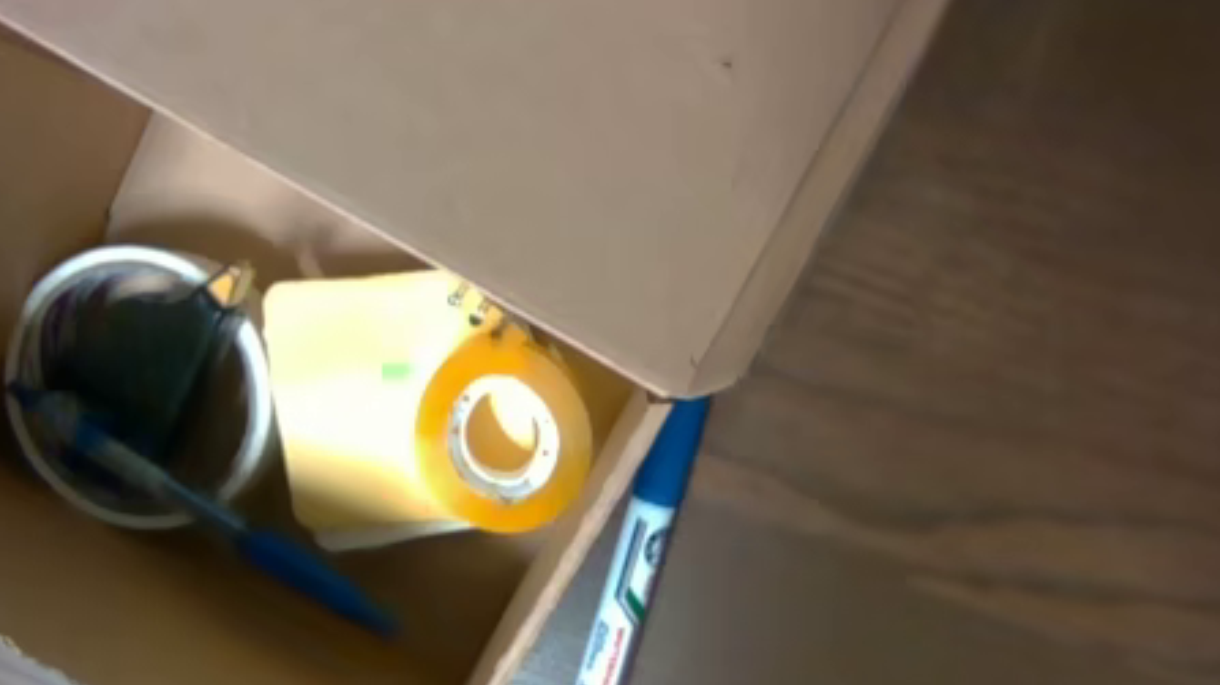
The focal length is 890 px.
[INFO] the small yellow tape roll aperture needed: 53 millimetres
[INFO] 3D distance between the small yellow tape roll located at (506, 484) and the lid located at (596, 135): 107 millimetres
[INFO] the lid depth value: 193 millimetres
